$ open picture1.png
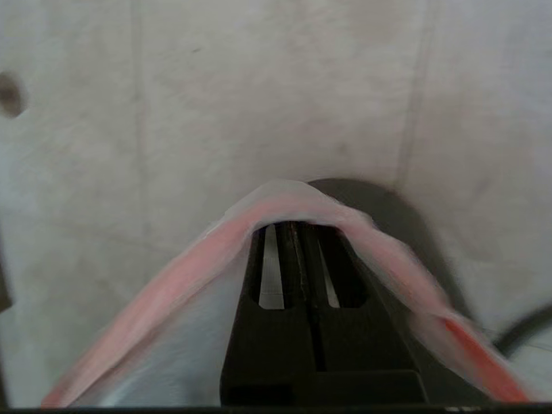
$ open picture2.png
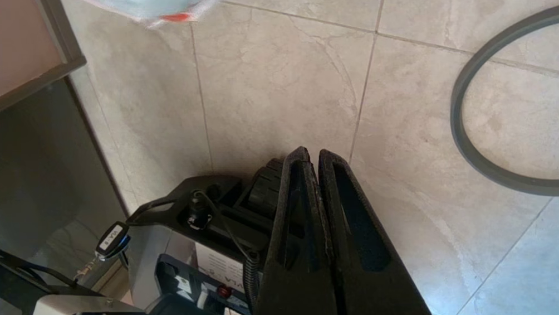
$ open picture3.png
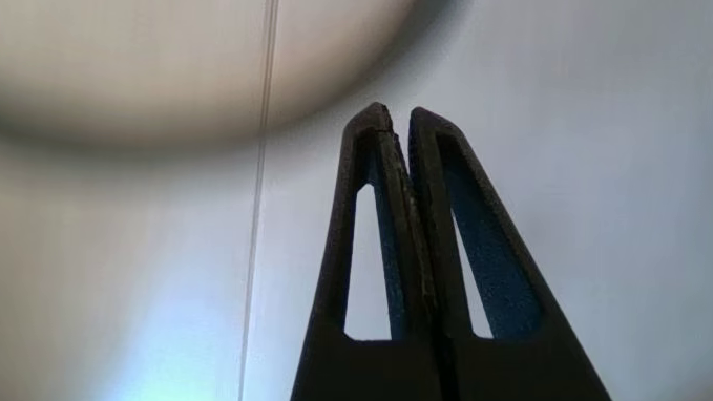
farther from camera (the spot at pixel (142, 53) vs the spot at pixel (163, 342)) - The spot at pixel (163, 342).
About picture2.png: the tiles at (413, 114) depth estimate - 52 centimeters.
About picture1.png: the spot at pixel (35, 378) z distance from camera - 70 centimeters.
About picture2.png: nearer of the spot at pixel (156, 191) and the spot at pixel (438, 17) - The spot at pixel (438, 17).
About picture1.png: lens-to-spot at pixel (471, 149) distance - 32 centimeters.
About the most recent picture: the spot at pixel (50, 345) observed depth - 41 centimeters.
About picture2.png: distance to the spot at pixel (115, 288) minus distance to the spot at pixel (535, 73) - 77 centimeters.
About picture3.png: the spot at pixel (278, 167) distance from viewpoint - 31 centimeters.
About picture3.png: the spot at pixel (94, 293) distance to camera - 37 centimeters.
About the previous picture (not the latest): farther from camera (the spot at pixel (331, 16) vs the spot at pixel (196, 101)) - The spot at pixel (196, 101).
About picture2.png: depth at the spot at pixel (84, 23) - 72 centimeters.
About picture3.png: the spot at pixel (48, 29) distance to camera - 24 centimeters.
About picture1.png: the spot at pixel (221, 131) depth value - 41 centimeters.
